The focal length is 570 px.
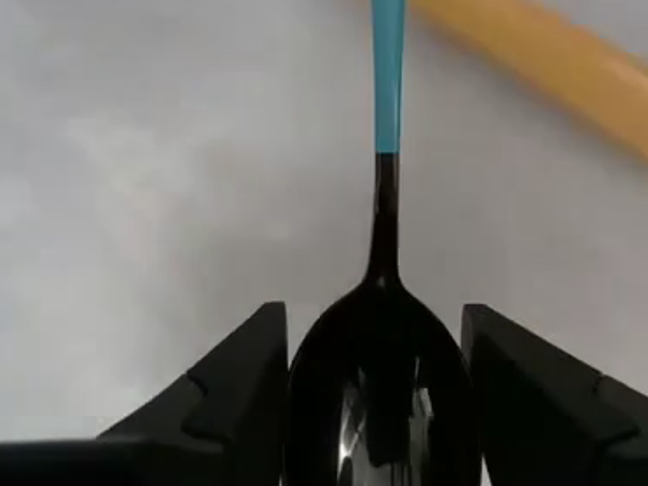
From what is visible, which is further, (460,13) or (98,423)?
(98,423)

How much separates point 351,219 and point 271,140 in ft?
0.098

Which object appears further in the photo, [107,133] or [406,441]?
[107,133]

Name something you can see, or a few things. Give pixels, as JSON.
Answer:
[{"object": "teal handle", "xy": [388, 34]}]

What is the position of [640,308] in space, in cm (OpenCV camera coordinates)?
(8.2, 1.7, 14.5)

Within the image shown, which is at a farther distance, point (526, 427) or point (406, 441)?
point (406, 441)

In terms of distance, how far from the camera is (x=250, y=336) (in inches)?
3.32

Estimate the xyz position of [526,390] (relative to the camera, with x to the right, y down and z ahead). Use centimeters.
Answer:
(2.5, 1.9, 7.1)

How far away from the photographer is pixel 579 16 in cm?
14.1

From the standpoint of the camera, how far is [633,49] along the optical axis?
0.141 meters

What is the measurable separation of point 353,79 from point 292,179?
0.100 feet

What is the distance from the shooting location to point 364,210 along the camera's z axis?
149 millimetres

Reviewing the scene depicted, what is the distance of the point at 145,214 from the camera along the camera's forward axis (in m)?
0.153

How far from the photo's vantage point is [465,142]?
14.5 centimetres

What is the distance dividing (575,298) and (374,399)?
0.085 m

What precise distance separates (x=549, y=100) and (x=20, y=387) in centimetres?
16.2

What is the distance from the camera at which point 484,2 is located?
0.454ft

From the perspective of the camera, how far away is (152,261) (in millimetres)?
154
